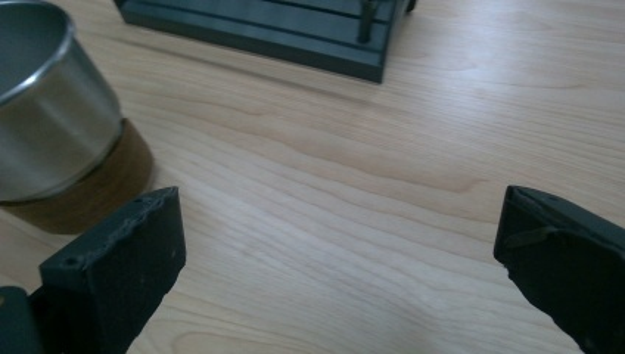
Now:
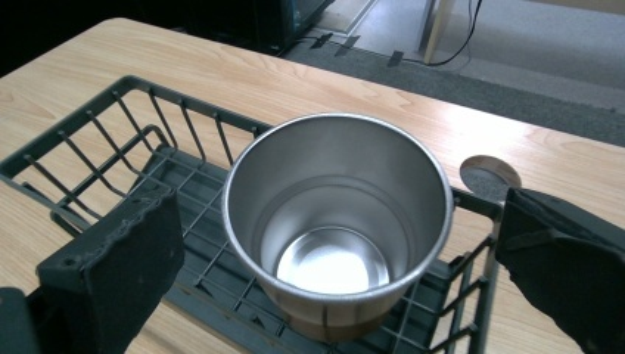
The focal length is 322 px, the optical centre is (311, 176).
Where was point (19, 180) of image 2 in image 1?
out of view
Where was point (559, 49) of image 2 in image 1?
out of view
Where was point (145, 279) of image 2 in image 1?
on the gripper
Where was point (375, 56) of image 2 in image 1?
out of view
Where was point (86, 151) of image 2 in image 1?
out of view
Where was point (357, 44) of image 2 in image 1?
out of view
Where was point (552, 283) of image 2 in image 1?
on the gripper
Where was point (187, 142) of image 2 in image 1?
out of view
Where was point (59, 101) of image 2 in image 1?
out of view
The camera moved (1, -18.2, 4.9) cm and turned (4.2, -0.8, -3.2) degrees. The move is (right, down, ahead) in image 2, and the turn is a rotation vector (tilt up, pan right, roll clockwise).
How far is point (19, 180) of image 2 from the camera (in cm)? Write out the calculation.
In image 1: out of view, so can't triangulate
Depth by eye: about 28.9 cm
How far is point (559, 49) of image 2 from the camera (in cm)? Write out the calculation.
In image 1: out of view, so can't triangulate
Depth by eye: about 152.8 cm
